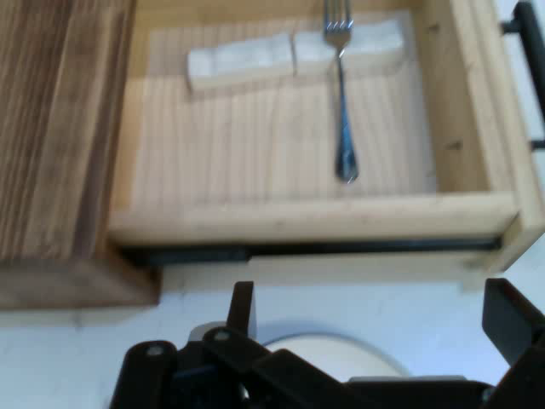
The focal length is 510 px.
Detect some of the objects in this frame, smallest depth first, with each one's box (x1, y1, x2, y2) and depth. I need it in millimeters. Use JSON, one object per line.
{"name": "brown wooden cabinet", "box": [0, 0, 159, 308], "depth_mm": 410}
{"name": "wooden drawer", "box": [0, 0, 545, 308], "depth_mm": 481}
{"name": "silver fork", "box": [324, 0, 359, 184], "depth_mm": 499}
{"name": "white foam block", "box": [295, 20, 405, 75], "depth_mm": 499}
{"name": "white foam block", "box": [188, 33, 295, 90], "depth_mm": 509}

